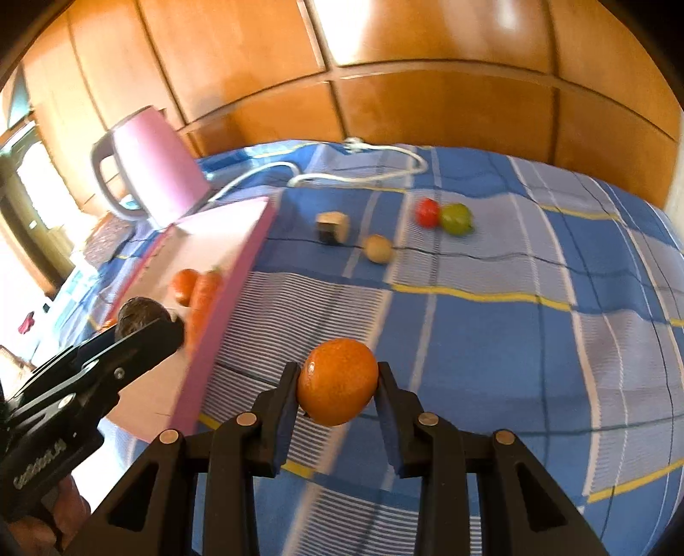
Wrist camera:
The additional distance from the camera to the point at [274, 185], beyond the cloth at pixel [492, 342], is 21 cm.
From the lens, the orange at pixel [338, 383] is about 10 cm away.
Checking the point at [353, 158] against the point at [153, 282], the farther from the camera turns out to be the point at [353, 158].
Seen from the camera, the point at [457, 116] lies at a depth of 33 cm.
